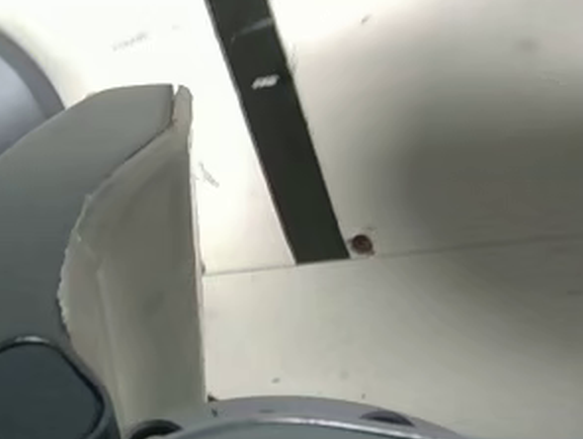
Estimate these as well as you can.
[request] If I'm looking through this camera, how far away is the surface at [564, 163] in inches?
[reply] 9.5
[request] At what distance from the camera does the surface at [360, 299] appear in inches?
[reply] 11.1
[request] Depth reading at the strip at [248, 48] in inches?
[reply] 9.5
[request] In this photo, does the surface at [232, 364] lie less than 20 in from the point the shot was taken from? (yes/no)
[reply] yes
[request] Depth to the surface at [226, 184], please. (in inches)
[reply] 10.6
